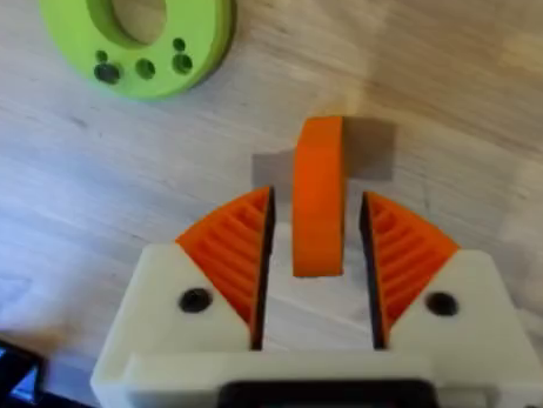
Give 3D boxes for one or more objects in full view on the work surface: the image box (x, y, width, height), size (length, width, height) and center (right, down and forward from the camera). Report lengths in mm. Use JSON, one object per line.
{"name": "orange block", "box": [293, 116, 53, 161], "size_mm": [48, 20, 89], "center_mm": [24, -13, 195]}

